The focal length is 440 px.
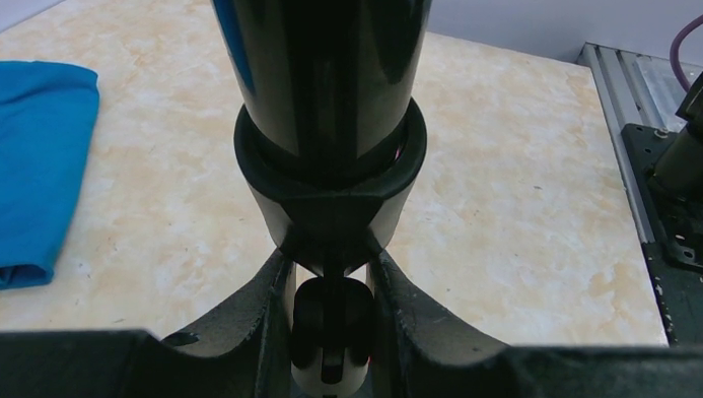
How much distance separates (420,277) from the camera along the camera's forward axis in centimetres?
32.7

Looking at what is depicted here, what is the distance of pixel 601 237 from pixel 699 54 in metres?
0.44

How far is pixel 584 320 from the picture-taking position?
1.048 ft

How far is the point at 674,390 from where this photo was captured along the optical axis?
0.03 meters

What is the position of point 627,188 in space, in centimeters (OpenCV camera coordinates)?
(26.7, -1.0, 43.3)

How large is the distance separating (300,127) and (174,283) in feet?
0.87

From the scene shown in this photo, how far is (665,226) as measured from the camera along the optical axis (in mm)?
384

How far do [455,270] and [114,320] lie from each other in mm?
240

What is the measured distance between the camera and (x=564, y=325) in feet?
1.03

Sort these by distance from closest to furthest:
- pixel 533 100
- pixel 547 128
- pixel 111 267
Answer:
pixel 111 267 → pixel 547 128 → pixel 533 100

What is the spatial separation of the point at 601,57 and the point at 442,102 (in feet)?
0.99

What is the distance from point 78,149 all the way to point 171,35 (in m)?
0.24

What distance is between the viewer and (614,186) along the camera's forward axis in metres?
0.43

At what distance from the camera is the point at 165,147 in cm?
39.0

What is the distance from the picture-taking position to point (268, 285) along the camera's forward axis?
10.7cm

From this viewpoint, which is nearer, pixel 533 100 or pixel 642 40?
pixel 533 100

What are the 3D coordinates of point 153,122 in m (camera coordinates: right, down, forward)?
(-0.191, -0.074, 0.413)

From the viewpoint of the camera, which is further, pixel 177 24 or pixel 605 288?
pixel 177 24

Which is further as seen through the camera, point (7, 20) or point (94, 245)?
point (7, 20)

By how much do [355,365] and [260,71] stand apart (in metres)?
0.09

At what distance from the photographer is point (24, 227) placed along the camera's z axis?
0.937 feet

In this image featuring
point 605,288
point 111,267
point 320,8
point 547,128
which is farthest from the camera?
point 547,128

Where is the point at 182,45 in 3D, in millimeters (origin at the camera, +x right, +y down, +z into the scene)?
(-207, -187, 523)
